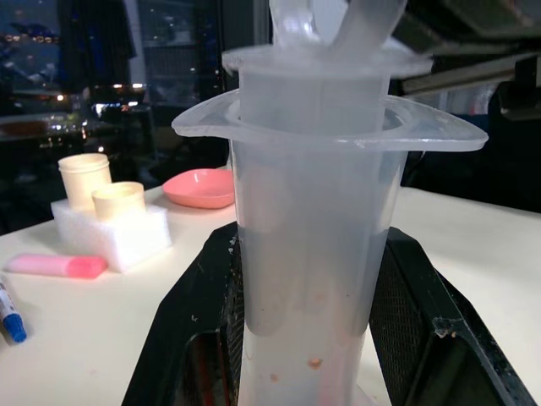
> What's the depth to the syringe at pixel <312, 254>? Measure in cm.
7.0 centimetres
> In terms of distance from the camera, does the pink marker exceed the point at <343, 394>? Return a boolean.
true
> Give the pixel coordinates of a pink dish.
<203, 187>
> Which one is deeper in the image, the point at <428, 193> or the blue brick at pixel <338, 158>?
not in this picture
